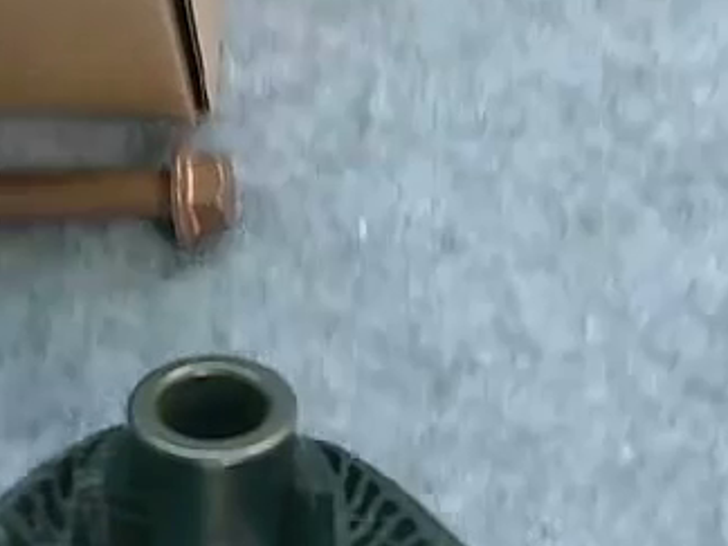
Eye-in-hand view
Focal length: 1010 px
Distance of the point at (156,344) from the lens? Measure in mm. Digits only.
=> 193
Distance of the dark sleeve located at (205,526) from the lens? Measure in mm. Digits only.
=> 108
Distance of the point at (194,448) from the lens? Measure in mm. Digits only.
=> 104
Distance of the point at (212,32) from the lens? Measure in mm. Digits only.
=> 198
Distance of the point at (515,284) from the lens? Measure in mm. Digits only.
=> 196
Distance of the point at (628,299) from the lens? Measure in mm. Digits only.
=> 195
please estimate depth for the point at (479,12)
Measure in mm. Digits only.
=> 216
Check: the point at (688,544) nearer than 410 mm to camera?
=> Yes
